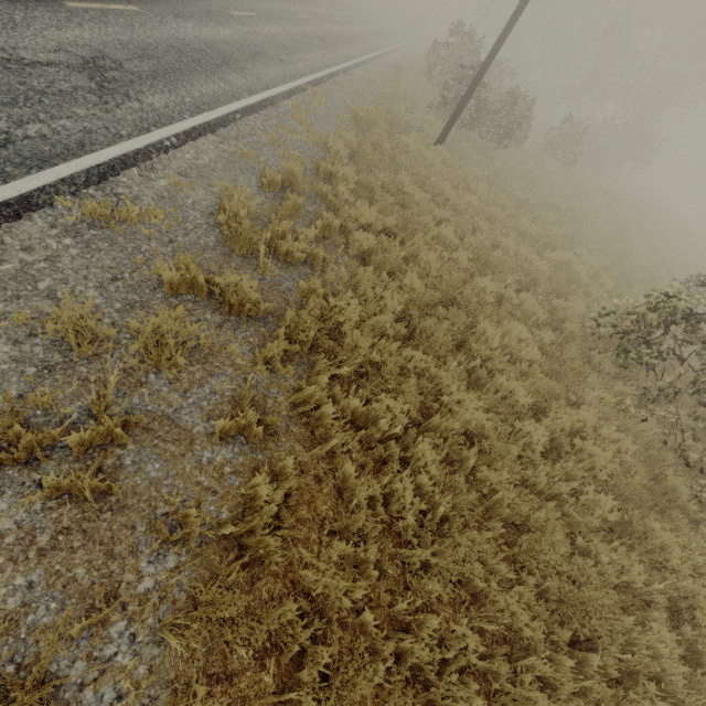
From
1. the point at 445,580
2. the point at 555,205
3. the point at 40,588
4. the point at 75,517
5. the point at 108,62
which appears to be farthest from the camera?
the point at 555,205

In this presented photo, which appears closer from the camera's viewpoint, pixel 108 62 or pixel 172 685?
pixel 172 685

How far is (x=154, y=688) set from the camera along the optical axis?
2217 millimetres

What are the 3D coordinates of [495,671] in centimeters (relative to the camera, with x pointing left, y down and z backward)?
(-124, 276, -307)

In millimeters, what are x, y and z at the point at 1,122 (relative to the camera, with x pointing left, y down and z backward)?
(4347, -2845, -4367)

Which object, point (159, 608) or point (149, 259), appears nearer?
point (159, 608)

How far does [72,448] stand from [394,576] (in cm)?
280

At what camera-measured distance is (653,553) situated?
15.2 feet

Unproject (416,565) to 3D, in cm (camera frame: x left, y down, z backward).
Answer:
(-57, 190, -316)

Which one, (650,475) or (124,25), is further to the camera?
(124,25)

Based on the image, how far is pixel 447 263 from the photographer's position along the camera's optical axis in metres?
7.62

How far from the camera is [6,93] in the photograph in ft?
15.5

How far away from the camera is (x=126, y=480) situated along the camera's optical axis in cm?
278

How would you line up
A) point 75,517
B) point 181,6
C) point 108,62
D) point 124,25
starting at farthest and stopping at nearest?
point 181,6 → point 124,25 → point 108,62 → point 75,517

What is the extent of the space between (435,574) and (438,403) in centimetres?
217

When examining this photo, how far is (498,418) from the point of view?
16.8 ft

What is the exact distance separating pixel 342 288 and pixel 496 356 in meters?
2.84

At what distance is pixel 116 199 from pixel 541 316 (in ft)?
25.0

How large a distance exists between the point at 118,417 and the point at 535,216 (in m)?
14.3

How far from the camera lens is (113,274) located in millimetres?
3930

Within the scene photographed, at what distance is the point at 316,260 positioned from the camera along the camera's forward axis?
220 inches

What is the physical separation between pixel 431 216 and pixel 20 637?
8.97 metres

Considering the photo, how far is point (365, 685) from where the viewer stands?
98.6 inches
